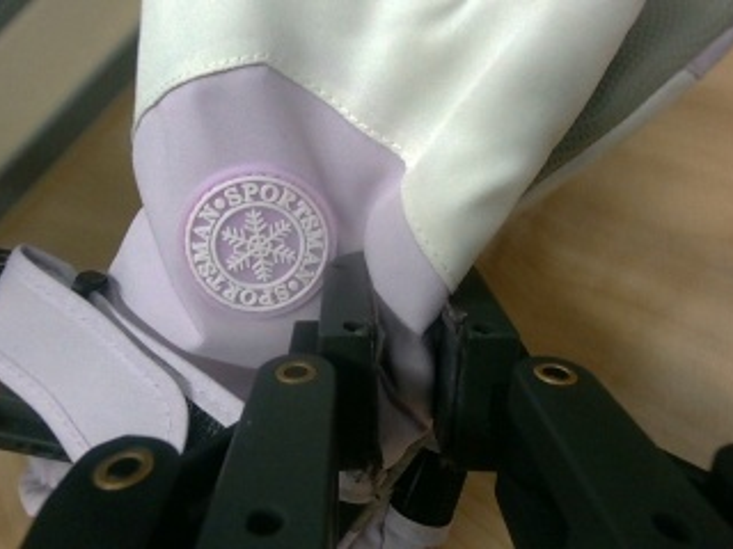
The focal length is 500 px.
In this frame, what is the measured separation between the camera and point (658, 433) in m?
0.15

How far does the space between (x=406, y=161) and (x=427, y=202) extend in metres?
0.01

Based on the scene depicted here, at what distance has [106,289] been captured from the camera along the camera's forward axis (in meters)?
0.12

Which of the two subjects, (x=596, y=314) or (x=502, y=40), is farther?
(x=596, y=314)

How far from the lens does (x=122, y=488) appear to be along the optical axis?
5.3 centimetres

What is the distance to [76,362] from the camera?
0.354 ft

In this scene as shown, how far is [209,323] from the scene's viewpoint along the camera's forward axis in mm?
101

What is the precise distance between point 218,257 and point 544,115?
0.204 feet

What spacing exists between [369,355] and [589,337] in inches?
4.69

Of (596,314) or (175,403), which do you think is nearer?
(175,403)

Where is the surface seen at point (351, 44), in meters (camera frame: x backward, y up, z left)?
(-0.087, 0.040, 0.003)

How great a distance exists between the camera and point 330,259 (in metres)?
0.10

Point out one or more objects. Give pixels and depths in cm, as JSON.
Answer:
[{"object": "round snowflake badge", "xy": [257, 245], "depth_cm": 9.4}]

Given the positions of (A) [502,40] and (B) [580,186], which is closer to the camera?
(A) [502,40]

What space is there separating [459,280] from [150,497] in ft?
0.20

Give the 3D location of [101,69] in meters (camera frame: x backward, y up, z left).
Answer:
(-0.209, 0.088, 0.114)

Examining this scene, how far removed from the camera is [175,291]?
0.10m

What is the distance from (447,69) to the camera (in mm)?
86
